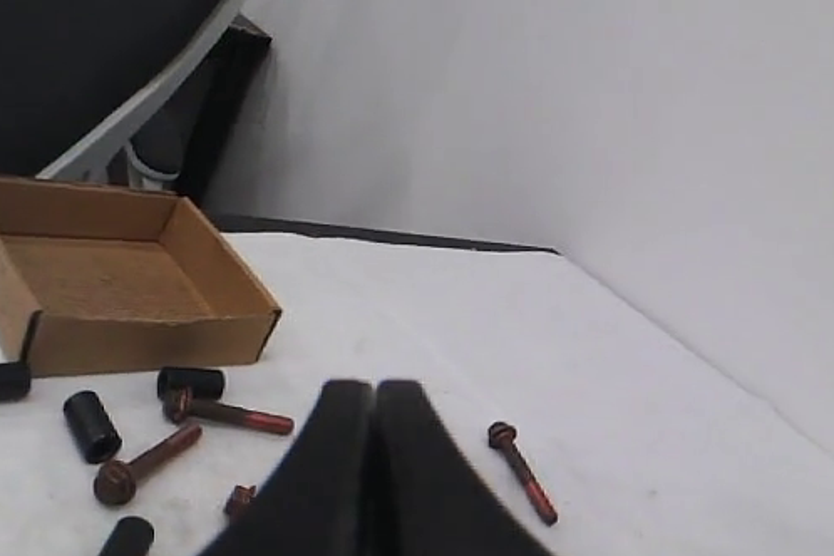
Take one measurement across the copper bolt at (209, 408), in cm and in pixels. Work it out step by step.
Actual size ≈ 7.5 cm
Opposite edges: (163, 403), (292, 418)
Size in pixels = √((292 − 163)² + (418 − 403)²) = 130 px
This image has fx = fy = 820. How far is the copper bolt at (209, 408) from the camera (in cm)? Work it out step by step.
Distance = focal length × actual size / size in pixels = 820 × 7.5 / 130 = 47.3 cm
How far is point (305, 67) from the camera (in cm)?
147.0
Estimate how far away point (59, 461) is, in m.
0.383
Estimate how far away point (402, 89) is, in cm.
125.6
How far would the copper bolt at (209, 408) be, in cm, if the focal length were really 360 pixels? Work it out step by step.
Distance = focal length × actual size / size in pixels = 360 × 7.5 / 130 = 20.8 cm
